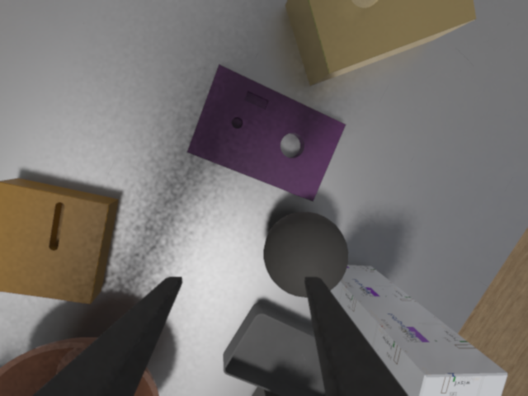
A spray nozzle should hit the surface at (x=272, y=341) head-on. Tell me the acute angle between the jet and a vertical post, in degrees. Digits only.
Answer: 0
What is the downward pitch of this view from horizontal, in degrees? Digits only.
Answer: 76
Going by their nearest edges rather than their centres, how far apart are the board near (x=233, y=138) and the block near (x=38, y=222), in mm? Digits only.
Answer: 67
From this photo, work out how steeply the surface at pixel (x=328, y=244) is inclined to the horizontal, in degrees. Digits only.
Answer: 35
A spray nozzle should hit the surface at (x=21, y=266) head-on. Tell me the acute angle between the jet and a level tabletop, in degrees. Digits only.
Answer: 90
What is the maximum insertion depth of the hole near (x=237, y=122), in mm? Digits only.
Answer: 9
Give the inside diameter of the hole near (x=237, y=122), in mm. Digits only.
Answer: 9
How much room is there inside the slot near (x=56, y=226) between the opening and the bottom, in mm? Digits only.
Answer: 9
